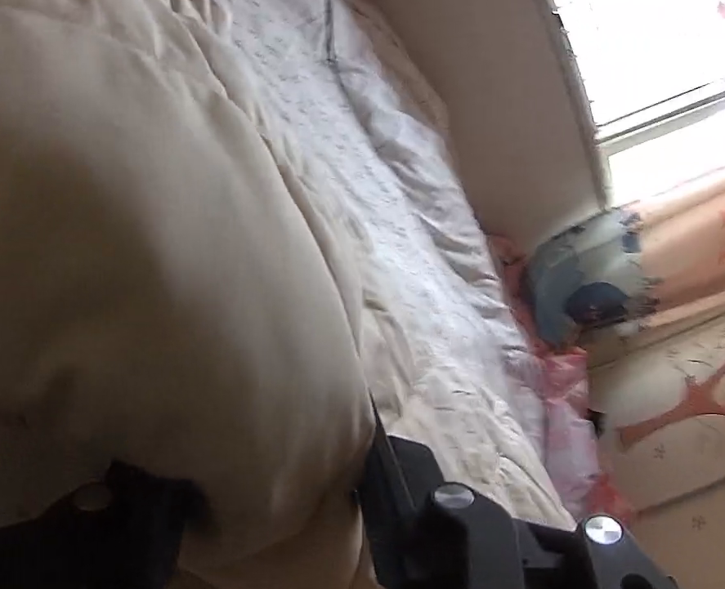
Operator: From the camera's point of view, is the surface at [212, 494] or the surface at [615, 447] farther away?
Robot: The surface at [615, 447].
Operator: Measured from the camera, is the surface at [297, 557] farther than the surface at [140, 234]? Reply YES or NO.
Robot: YES.
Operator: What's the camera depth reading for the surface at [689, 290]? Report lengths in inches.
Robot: 58.2 inches.
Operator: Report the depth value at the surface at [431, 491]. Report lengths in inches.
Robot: 3.4 inches.
